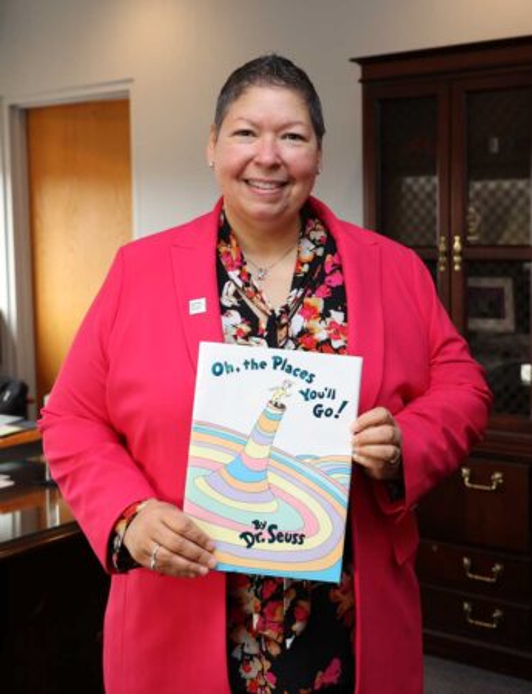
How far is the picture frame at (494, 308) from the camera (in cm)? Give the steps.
Edges: (490, 277), (490, 333)
Physical size ≈ 19.6 cm
Size in pixels = 333 − 277 = 56 px
Focal length ≈ 910 px
Distance from the camera = focal length × physical size / size in pixels = 910 × 19.6 / 56 = 318.5 cm
